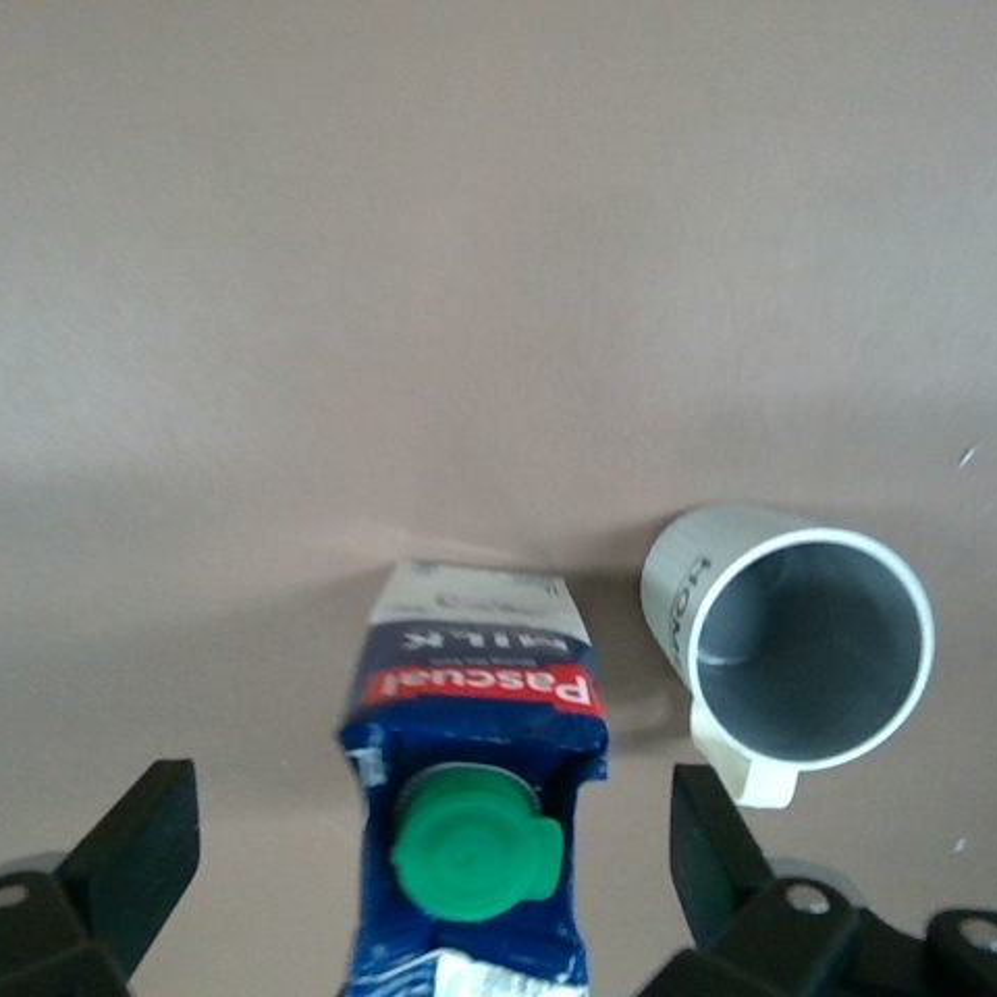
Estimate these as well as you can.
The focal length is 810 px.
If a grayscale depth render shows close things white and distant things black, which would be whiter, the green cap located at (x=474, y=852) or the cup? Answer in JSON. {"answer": "the green cap"}
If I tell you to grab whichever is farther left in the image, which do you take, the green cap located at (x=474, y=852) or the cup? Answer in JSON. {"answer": "the green cap"}
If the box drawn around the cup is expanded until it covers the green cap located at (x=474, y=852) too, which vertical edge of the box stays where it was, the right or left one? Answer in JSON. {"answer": "right"}
